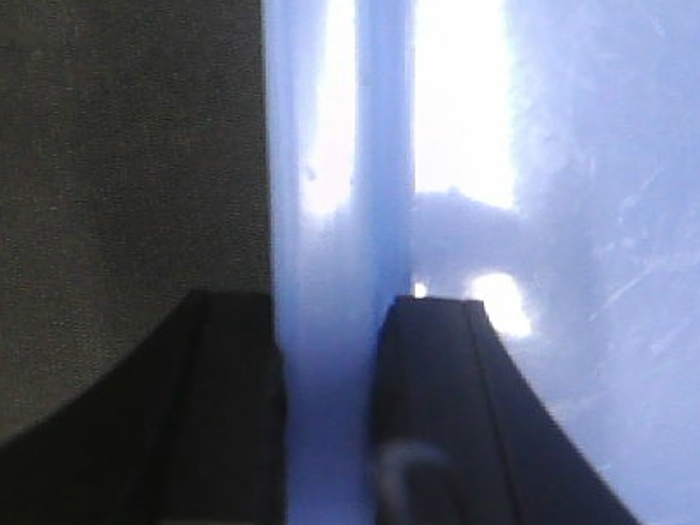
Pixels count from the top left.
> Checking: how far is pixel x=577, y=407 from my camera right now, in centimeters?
16.9 centimeters
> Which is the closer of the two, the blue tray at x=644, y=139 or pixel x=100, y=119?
The blue tray at x=644, y=139
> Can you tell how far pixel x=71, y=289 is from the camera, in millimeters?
256 millimeters
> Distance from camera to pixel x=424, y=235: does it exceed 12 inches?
No
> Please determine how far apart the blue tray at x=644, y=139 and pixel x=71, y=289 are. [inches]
6.9 inches
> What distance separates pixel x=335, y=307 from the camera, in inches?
4.2 inches
